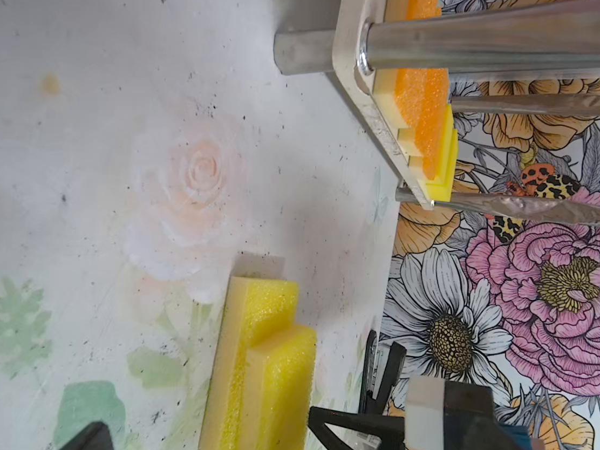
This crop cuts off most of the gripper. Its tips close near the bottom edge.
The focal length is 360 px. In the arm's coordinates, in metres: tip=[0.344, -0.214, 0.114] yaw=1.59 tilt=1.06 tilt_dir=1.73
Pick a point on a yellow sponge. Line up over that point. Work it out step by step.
Yellow sponge: pixel (259, 300)
Spot straight below the gripper: (56, 325)
Error right in the image ≈ 0.114 m
Error up in the image ≈ -0.040 m (measured in the arm's xy plane; from this camera angle, the point appears above the landing spot)
Image right, in the arm's axes = (cos(yaw), sin(yaw)) = (cos(1.59), sin(1.59)) = (-0.019, 1.000)
Image up, in the arm's axes = (-sin(yaw), cos(yaw)) = (-1.000, -0.019)
Move = error right × image right + error up × image up = 0.114 × (-0.019, 1.000) + (-0.040) × (-1.000, -0.019) = (0.038, 0.115) m
New position = tip + move = (0.344, -0.214) + (0.038, 0.115) = (0.382, -0.099) m
Length of the move = √(0.038² + 0.115²) = 0.121 m
Lined up before the move (within 0.02 m)? 0.121 ≥ 0.02, so no
